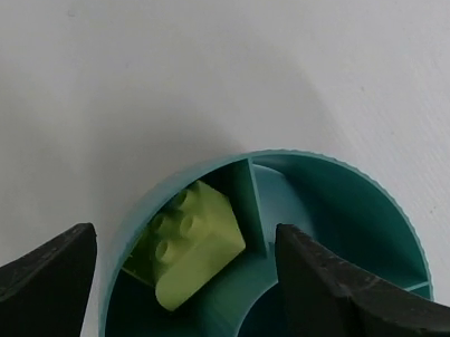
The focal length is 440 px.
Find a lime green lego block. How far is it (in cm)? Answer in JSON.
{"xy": [194, 240], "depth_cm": 16.3}
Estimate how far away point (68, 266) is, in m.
0.12
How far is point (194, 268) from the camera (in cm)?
16.9
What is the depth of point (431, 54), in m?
0.30
